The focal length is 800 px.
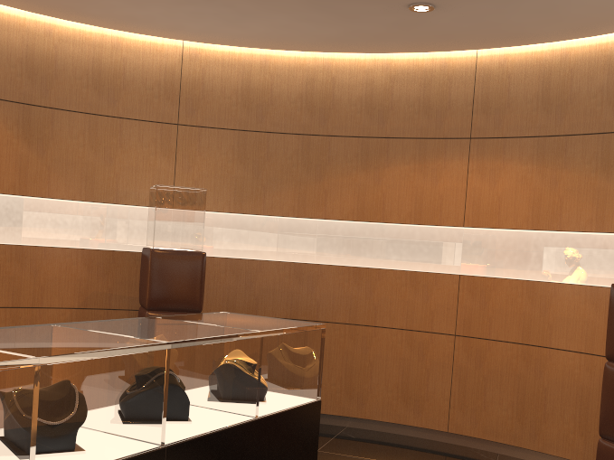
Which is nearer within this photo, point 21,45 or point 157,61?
point 21,45

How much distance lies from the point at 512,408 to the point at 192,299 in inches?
108

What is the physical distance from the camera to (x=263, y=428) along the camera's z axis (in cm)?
341

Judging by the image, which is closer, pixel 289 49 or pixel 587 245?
pixel 587 245

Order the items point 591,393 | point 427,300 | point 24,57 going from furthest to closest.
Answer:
point 427,300 > point 24,57 > point 591,393

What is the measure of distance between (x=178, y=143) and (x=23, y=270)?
1.74 m

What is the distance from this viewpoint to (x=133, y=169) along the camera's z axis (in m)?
6.97

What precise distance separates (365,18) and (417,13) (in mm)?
407

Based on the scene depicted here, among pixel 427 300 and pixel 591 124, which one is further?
pixel 427 300

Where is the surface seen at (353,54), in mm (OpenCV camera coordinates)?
(404, -1548, 7223)

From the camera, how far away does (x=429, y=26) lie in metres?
6.18

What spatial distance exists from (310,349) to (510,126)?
3620mm

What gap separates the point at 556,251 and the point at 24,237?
4273 millimetres

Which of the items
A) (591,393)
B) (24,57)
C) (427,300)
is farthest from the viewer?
(427,300)

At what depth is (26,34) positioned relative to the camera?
6479 millimetres

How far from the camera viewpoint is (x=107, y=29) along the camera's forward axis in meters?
6.87

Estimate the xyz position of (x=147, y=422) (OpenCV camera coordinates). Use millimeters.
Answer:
(-546, 661, 2701)

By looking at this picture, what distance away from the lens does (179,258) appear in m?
6.26

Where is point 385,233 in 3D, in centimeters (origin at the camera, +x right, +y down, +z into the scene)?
(69, 3, 710)

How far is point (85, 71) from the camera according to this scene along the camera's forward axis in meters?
6.78

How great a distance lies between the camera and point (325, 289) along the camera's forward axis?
7.19 m

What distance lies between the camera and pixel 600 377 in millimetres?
6034

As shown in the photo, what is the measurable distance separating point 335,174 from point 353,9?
5.71 ft
